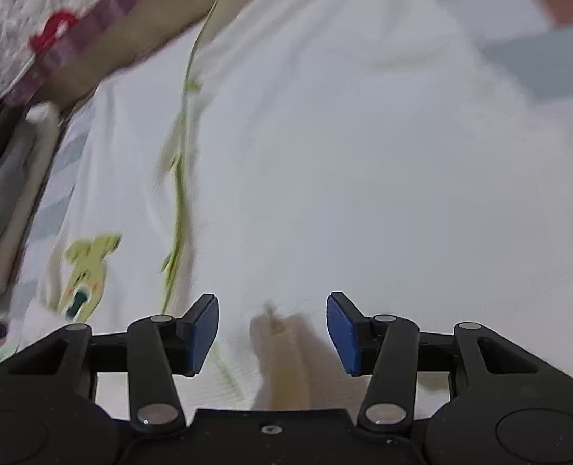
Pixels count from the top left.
Measured in 3D, the distance from the spot at pixel column 244, row 122 to the spot at pixel column 142, row 309 is 18.4 centimeters.
The distance separating the spot at pixel column 19, row 118 and the spot at pixel column 463, row 140 is roughly 73.8 centimeters.
Comparing how far the spot at pixel column 173, row 104 and the spot at pixel column 19, row 118 are from the camera, the farther is the spot at pixel column 19, row 118.
